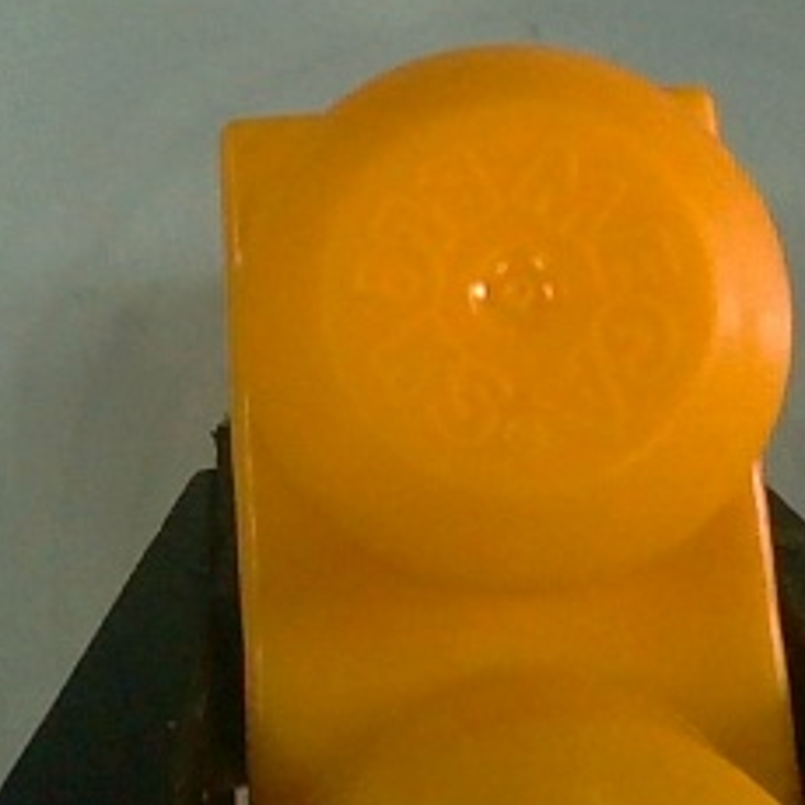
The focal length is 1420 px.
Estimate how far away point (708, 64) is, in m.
0.133
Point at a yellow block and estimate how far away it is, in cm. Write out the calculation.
Position in the image: (509, 306)
Edge pixels: (241, 552), (766, 529)
Size in pixels = √((766 − 241)² + (552 − 529)²) = 526 px
True size ≈ 2.8 cm
Depth = focal length × true size ÷ size in pixels = 1420 × 2.8 ÷ 526 = 7.6 cm
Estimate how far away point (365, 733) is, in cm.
7.5
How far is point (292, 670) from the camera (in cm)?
7.5
